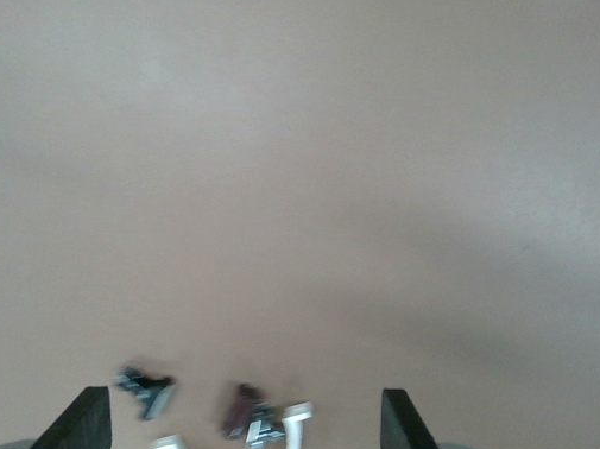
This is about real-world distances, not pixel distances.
Operator: How far is the spot at pixel (499, 308) from the spot at pixel (443, 168)?
Robot: 6.7 inches.
Operator: Which is further into the scene, the spot at pixel (393, 399) or the spot at pixel (499, 308)?
Robot: The spot at pixel (499, 308).
Operator: From this vantage point, how far off is the spot at pixel (174, 434)?
Robot: 22.0 inches.
Operator: Measure how far the spot at pixel (174, 434) and the spot at pixel (543, 380) are from each other.
Robot: 17.6 inches.
Operator: Looking at this photo, what's the depth of the spot at pixel (443, 168)?
Robot: 19.7 inches.
